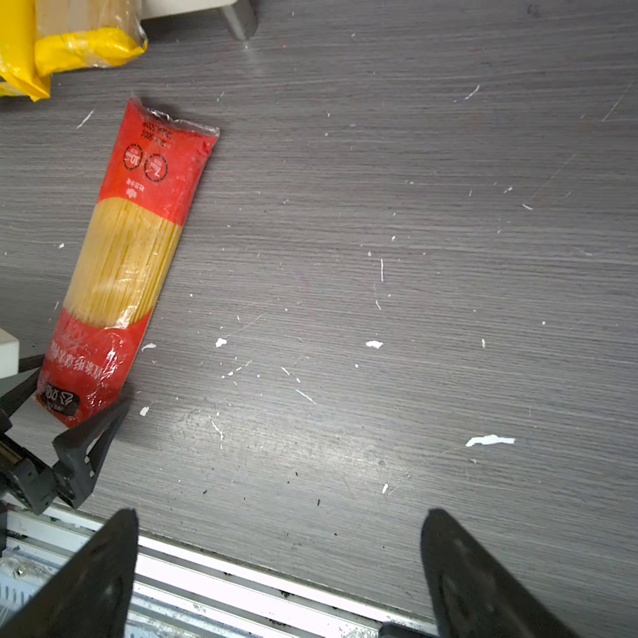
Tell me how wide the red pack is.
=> Around 7.9 centimetres.
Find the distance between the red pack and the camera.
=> Around 30.2 centimetres.
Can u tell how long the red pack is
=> Around 27.7 centimetres.
